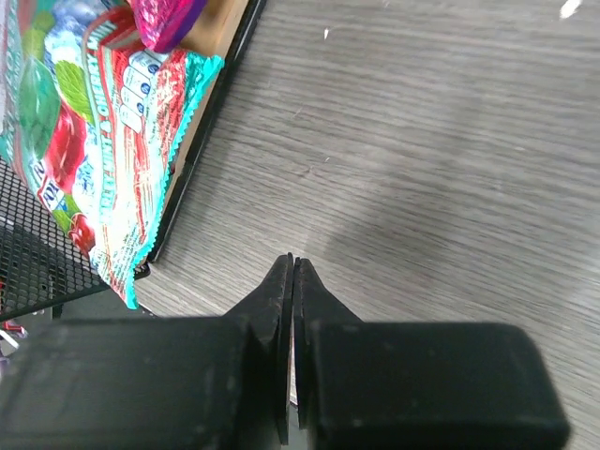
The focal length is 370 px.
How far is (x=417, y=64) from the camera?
130 mm

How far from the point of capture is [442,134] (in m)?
0.131

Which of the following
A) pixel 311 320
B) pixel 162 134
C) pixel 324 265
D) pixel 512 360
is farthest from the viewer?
pixel 324 265

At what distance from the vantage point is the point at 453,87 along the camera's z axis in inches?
4.97

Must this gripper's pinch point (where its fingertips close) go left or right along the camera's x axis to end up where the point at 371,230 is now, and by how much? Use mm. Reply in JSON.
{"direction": "right", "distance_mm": 31}

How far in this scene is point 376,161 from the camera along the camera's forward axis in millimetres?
144

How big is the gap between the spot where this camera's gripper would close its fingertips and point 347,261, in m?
0.024

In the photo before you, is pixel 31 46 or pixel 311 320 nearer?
pixel 311 320

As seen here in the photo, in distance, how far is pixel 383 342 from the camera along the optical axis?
3.3 cm

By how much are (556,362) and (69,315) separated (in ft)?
0.998

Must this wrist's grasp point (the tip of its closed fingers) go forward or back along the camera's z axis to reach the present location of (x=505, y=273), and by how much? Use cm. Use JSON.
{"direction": "back", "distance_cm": 2.1}

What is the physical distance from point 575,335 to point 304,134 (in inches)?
4.85

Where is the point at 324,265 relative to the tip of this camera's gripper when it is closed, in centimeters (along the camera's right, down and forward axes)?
(1.3, 0.0, 1.4)

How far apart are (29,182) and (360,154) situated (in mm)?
174

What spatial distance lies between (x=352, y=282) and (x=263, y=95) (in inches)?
3.60

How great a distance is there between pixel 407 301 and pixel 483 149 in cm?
6.4

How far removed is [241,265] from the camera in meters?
0.187

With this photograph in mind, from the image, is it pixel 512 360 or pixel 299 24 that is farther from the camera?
pixel 299 24

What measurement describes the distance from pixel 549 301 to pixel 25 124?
237 mm

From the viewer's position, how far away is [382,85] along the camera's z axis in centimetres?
13.8

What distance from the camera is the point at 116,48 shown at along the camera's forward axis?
0.137m

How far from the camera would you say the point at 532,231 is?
122mm

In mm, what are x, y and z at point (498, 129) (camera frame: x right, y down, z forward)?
(66, -32, 122)

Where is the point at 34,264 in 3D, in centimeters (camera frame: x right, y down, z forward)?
(-20.6, 3.1, 27.9)

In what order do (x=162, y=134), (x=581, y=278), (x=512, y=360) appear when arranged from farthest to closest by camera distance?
(x=162, y=134)
(x=581, y=278)
(x=512, y=360)

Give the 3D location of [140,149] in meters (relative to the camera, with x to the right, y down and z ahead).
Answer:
(-0.066, -0.031, 0.149)

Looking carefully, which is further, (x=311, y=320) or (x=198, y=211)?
(x=198, y=211)
